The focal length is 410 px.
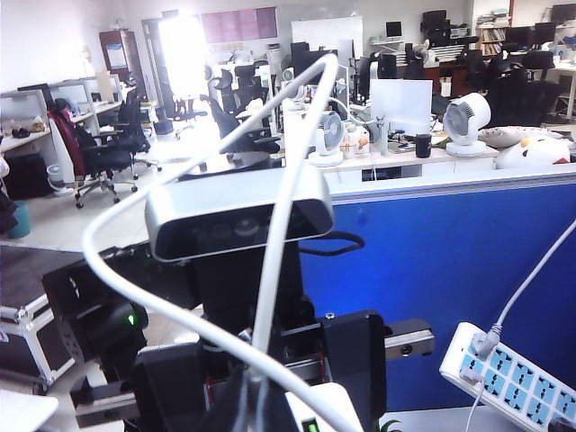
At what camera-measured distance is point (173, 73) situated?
5.17 m

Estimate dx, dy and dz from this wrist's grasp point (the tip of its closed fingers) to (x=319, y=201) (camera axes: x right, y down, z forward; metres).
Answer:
(0.019, -0.043, 0.069)

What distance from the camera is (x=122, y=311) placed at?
47.4 centimetres

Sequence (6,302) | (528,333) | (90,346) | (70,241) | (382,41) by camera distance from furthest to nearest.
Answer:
(382,41) > (70,241) > (6,302) > (528,333) > (90,346)

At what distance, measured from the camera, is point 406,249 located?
0.64m

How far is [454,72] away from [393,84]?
125.37 inches

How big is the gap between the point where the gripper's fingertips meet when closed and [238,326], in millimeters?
118

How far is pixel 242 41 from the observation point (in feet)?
16.52

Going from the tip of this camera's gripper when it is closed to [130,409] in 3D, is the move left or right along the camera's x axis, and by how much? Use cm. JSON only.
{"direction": "left", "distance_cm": 6.7}

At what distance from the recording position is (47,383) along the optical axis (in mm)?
1773

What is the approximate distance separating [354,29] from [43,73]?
10.933 ft

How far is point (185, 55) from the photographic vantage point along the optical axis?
5.09 metres

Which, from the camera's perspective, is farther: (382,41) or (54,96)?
(382,41)

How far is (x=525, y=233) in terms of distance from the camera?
0.62 meters

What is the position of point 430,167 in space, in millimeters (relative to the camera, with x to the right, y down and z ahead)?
(752, -257, 2246)

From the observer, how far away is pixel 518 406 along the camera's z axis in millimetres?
662

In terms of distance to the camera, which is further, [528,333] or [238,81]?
[238,81]

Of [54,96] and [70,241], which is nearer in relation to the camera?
[70,241]

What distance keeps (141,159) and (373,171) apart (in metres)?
2.81

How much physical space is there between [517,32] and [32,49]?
16.868 ft

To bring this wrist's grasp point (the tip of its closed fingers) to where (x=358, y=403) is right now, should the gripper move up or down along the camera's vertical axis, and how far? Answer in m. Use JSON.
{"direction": "down", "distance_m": 0.052}

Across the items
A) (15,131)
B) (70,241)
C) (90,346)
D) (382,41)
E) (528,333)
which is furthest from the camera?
(382,41)

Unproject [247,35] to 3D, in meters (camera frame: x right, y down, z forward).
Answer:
(-0.553, -2.185, 5.012)

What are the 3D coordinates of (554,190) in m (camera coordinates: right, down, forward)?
(0.378, -0.035, 0.595)

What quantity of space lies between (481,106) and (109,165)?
323.6 cm

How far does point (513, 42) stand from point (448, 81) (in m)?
0.77

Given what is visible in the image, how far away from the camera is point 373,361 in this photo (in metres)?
0.19
